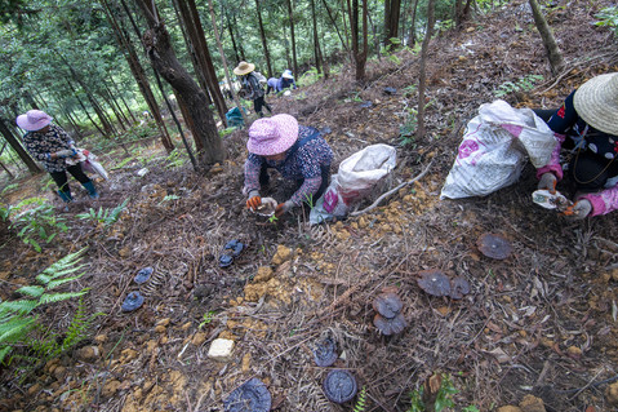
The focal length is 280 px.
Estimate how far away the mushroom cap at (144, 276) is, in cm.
267.3
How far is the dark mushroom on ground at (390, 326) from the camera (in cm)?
186.6
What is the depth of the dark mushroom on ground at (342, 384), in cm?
170.1
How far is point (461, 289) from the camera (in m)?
2.029
